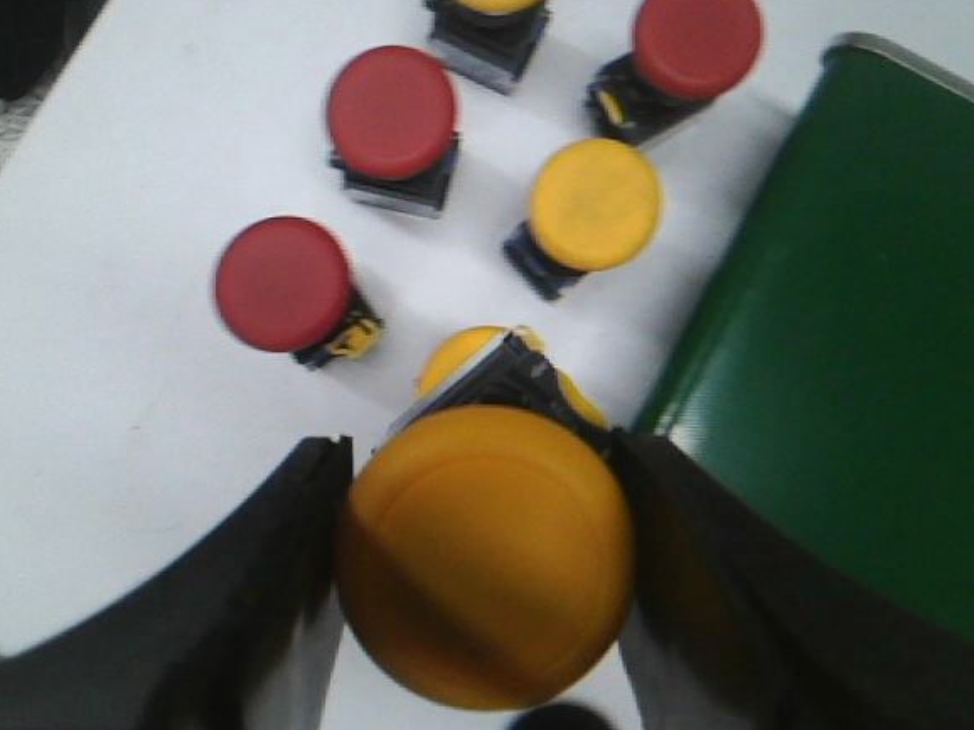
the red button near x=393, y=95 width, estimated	3.6 cm
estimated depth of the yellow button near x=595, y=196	23.2 cm
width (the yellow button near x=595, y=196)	3.6 cm
